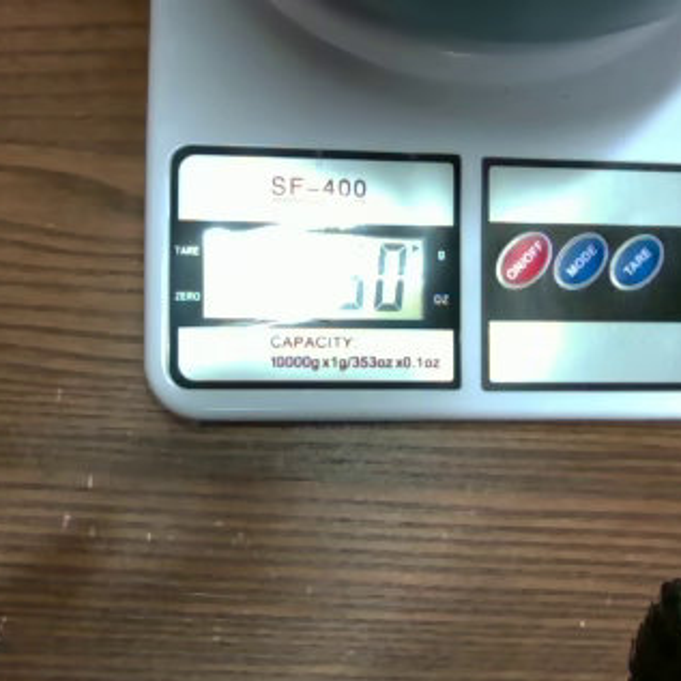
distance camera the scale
6.5 in
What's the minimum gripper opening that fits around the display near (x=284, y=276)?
0.8 in
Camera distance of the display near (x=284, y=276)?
6.4 in
